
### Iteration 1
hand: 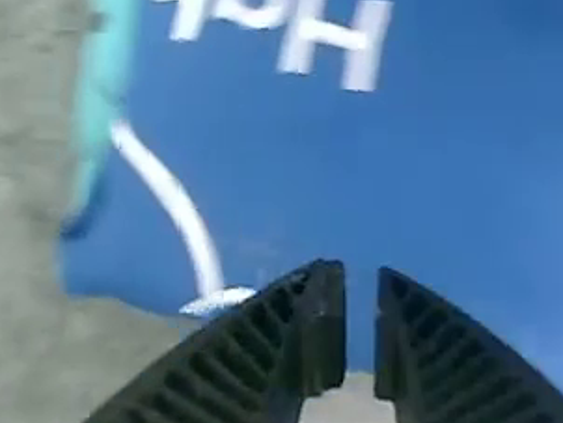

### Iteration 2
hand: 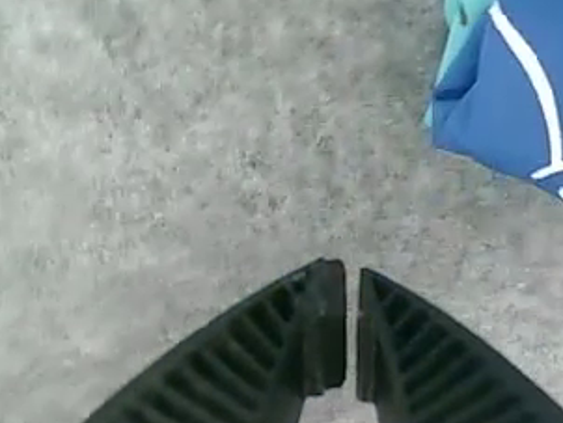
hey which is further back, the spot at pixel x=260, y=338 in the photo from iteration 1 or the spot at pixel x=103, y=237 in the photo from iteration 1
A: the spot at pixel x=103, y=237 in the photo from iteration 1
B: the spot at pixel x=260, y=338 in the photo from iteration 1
A
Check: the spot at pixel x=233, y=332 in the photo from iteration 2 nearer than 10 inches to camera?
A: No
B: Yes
B
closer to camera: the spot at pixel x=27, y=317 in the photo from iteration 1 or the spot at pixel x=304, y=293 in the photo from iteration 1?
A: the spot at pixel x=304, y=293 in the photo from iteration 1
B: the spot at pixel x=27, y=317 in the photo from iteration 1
A
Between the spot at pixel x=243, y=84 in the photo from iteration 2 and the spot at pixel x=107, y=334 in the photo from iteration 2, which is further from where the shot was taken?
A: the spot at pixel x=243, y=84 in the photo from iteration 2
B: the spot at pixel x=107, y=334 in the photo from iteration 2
B
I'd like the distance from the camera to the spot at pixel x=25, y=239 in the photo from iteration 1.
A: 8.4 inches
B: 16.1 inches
A
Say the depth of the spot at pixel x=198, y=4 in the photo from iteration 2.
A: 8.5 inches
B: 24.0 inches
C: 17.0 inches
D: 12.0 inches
A
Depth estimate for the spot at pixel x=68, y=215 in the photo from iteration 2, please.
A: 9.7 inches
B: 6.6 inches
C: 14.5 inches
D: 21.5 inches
A
